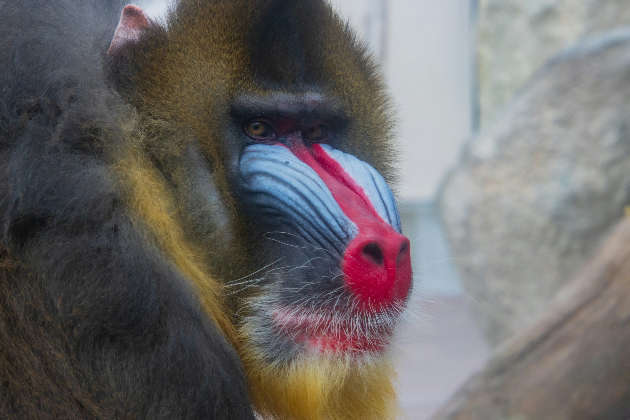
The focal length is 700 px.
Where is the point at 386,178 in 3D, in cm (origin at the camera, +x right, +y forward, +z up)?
(22, 217, 10)

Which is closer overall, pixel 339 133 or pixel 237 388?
pixel 237 388

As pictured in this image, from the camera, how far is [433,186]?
9513 mm

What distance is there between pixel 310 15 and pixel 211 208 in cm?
65

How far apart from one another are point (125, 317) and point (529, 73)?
6.45 metres

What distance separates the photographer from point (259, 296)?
64.6 inches

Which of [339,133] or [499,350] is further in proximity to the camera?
[499,350]

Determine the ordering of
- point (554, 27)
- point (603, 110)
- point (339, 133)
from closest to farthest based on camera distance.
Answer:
point (339, 133) → point (603, 110) → point (554, 27)

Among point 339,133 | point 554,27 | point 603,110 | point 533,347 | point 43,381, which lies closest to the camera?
point 43,381

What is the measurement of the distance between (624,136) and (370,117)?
3913mm

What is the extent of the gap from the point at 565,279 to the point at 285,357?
14.6 ft

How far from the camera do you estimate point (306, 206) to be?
163 cm

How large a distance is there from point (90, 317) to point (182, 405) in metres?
0.25

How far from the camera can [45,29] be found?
1.58 m

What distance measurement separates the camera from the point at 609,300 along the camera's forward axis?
3.50m

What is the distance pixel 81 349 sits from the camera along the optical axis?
140 centimetres

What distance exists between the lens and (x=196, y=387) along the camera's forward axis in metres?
1.42

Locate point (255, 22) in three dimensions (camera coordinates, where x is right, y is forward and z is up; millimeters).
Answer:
(-154, 1788, 481)

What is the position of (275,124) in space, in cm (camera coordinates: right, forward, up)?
(-10, 181, 22)

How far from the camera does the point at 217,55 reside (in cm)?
175

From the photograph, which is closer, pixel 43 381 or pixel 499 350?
pixel 43 381

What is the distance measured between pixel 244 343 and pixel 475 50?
7.02 m

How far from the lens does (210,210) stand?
163cm
